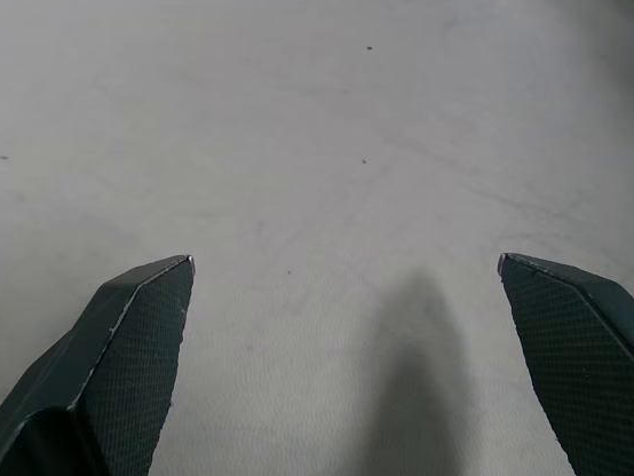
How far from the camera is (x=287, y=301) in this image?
0.370ft

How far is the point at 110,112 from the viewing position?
0.473 ft

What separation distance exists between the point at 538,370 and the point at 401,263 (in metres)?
0.047

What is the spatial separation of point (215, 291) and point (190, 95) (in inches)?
3.06

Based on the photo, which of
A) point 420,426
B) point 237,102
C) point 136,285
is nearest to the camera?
point 136,285

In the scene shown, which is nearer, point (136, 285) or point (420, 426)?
point (136, 285)

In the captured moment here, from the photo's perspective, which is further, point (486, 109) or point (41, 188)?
point (486, 109)

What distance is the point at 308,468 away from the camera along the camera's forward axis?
92mm

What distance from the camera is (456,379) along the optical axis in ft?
0.355

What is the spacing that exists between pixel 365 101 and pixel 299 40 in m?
0.044

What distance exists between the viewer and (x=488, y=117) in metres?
0.175

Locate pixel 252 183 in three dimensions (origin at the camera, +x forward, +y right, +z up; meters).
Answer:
(0.134, -0.019, 0.016)

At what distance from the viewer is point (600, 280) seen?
0.077 meters

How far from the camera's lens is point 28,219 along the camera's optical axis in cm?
11.7

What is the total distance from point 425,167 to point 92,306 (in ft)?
0.371

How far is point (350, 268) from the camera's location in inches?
4.78

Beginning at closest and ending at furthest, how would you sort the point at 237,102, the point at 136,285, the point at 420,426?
1. the point at 136,285
2. the point at 420,426
3. the point at 237,102

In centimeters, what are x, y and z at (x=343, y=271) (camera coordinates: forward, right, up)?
(12.0, 0.7, -0.9)

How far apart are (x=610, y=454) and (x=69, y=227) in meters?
0.125

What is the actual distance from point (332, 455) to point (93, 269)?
0.072 m

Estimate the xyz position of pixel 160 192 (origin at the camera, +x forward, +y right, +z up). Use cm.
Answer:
(12.7, -4.5, 1.3)

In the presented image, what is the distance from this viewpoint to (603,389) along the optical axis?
6.7cm

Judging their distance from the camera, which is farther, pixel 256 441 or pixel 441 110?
pixel 441 110
